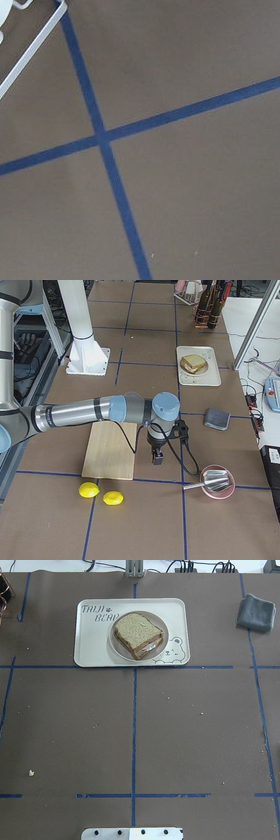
viewer distance to pixel (134, 236) (centimeters): 38.8
d(pixel (169, 163), pixel (133, 202)) (centimeters): 4.5
pixel (169, 163) camera distance (centimeters): 39.4
camera range to pixel (117, 254) (centimeters): 38.6
